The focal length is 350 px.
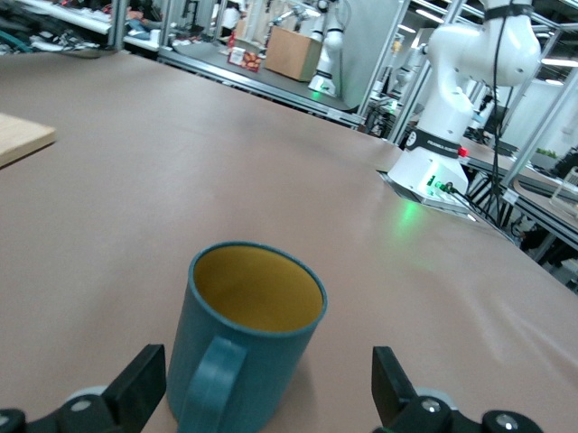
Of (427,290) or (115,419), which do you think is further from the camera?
(427,290)

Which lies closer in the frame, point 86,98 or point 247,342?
point 247,342

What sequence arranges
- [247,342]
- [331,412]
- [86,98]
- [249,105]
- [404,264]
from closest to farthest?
[247,342], [331,412], [404,264], [86,98], [249,105]

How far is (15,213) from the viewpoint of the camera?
13.08 inches

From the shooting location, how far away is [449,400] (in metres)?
0.30

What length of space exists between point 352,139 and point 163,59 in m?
1.09

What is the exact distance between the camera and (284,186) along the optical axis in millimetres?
638

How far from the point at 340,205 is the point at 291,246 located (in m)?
0.22

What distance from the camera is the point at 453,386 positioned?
1.036ft

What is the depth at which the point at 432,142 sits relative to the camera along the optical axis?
0.82 meters

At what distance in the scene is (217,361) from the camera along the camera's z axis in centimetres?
15.4

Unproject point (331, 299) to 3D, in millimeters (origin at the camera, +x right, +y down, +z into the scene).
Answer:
(43, 85, 377)

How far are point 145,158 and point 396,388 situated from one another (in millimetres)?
527

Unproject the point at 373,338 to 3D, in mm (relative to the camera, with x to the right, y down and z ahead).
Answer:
(79, 115, 339)

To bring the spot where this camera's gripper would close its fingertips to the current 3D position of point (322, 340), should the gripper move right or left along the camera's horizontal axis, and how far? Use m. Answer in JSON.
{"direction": "right", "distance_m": 0.038}

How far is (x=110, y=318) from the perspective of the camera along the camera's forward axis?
26.3cm

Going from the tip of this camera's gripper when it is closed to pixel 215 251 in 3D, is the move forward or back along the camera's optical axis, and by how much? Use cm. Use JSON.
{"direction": "forward", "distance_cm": 4.4}

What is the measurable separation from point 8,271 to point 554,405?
0.50 meters

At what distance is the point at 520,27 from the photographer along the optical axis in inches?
26.19

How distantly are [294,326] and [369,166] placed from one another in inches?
33.10

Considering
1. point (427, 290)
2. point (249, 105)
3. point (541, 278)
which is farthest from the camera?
point (249, 105)

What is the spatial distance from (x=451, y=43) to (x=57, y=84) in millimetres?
856

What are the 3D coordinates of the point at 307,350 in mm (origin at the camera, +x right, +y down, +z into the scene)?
(13, 111, 298)

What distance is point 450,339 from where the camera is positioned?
1.243ft

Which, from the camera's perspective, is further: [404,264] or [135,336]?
[404,264]

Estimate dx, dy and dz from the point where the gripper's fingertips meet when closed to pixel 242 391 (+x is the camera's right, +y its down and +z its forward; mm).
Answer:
(-15, 25, 14)

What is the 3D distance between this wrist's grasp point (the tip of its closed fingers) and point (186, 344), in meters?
0.05
